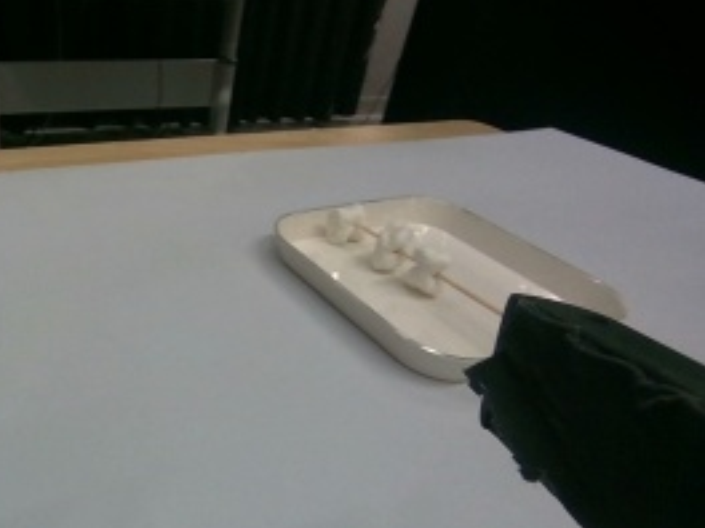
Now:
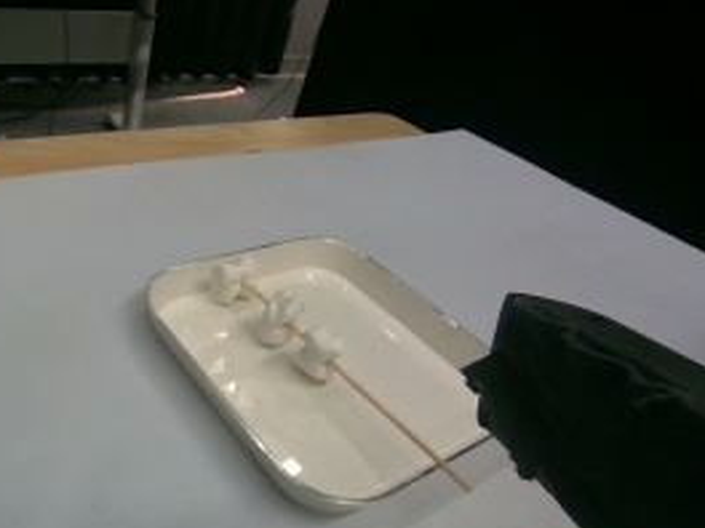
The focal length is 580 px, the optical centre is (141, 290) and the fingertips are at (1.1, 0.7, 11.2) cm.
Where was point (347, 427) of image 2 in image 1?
[459, 327]
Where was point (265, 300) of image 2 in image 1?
[376, 234]
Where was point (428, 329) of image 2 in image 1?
[530, 267]
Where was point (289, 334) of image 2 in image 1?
[400, 259]
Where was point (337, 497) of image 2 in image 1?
[459, 357]
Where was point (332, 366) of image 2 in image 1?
[441, 278]
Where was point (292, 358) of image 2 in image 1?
[403, 279]
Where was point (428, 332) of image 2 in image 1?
[530, 269]
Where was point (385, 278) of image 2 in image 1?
[483, 225]
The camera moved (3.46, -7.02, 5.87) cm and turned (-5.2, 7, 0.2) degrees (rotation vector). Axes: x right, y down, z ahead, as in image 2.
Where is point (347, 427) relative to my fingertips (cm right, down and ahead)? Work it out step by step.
In image 1: (459, 327)
Lens distortion: small
Without the rotation = (459, 327) rotated by (5.2, -7, -0.2) degrees = (372, 273)
Parallax in y = 273 - 427 = -154 px
Pixels from centre = 273 - 290 = -17 px
Depth = (focal length * move down - pixels from centre * move ahead) / parallax = (580 * (-7.02) - (-17) * 5.87) / (-154) = (-4071.6 - (-99.79)) / (-154) = -3971.81 / (-154) = 25.8 cm
Right of the camera = (x - centre x) * depth / focal length = (347 - 141) * 25.8 / 580 = 9.2 cm
Down from the camera = (y - centre y) * depth / focal length = (427 - 290) * 25.8 / 580 = 6.1 cm
From the fingertips = (right, down, depth) - fingertips = (9.2, 6.1, 25.8) - (1.1, 0.7, 11.2) = (8.1, 5.4, 14.6) cm
Between the fingers? no
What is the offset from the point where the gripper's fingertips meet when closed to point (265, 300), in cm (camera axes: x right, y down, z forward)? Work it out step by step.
In image 1: (376, 234)
Lens distortion: small
Without the rotation = (376, 234) rotated by (5.2, -7, -0.2) degrees = (299, 183)
Parallax in y = 183 - 300 = -117 px
Pixels from centre = 183 - 290 = -107 px
Depth = (focal length * move down - pixels from centre * move ahead) / parallax = (580 * (-7.02) - (-107) * 5.87) / (-117) = (-4071.6 - (-628.09)) / (-117) = -3443.51 / (-117) = 29.4 cm
Right of the camera = (x - centre x) * depth / focal length = (265 - 141) * 29.4 / 580 = 6.3 cm
Down from the camera = (y - centre y) * depth / focal length = (300 - 290) * 29.4 / 580 = 0.5 cm
From the fingertips = (right, down, depth) - fingertips = (6.3, 0.5, 29.4) - (1.1, 0.7, 11.2) = (5.2, -0.2, 18.2) cm
Between the fingers? no
